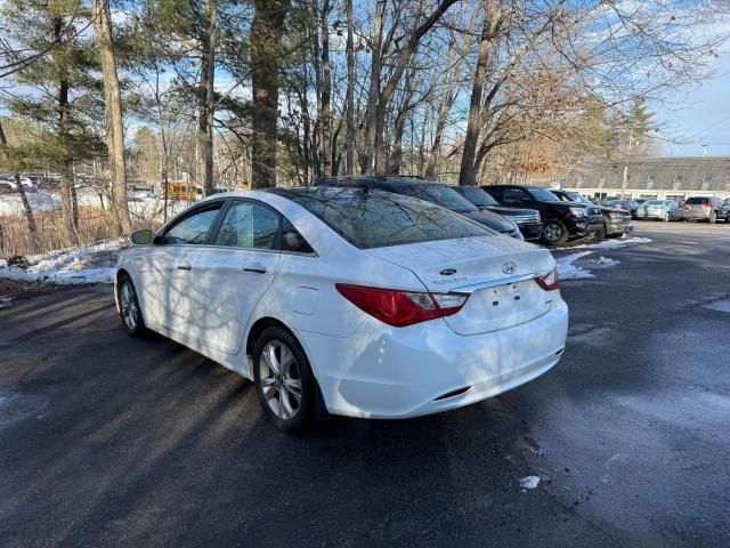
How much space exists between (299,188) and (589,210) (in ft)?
42.9

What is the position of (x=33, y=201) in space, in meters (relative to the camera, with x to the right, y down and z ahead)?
(-11.82, -2.58, 17.77)

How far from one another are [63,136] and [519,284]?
707 inches

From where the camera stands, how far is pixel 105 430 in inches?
132

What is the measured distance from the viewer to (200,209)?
4.43 m

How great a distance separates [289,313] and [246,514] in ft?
3.76

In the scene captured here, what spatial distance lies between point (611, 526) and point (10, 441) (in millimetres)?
3558

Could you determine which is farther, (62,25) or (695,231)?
(695,231)

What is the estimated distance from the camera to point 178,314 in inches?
173

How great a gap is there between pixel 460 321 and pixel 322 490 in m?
1.19

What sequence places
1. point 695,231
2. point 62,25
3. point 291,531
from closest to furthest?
point 291,531 < point 62,25 < point 695,231

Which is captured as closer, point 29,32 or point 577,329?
point 577,329

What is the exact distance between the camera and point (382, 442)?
3193mm

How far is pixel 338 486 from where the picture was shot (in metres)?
2.72

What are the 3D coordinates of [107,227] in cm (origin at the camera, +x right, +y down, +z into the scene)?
(-732, -131, 1416)

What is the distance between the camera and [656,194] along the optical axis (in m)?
68.0

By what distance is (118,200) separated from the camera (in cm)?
1385

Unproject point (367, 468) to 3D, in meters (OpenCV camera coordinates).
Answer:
(0.02, 1.13, 2.90)

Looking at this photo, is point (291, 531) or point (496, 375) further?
point (496, 375)

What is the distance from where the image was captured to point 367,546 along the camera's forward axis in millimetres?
2273

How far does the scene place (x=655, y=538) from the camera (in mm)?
2312

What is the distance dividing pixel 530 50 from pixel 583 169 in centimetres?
4144

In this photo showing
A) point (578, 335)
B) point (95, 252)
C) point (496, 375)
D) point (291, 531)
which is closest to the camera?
point (291, 531)
